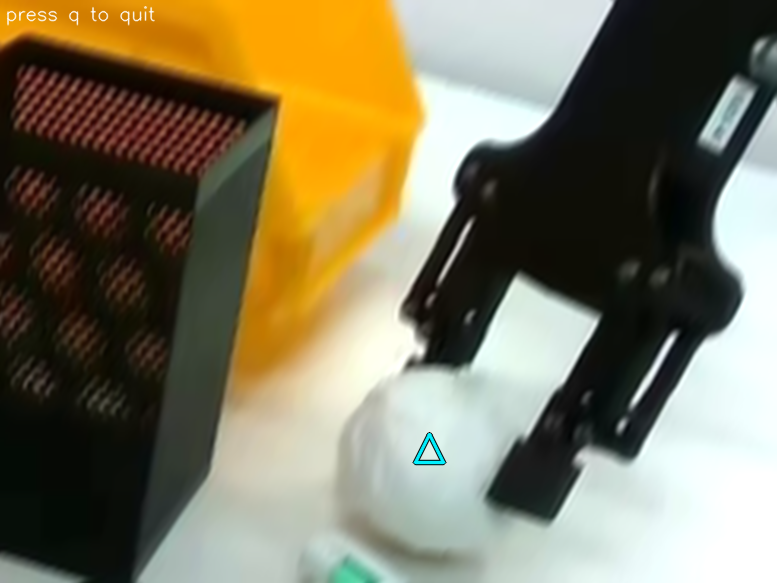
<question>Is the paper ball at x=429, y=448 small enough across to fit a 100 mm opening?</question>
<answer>Yes.</answer>
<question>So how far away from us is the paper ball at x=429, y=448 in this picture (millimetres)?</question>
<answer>493 mm.</answer>
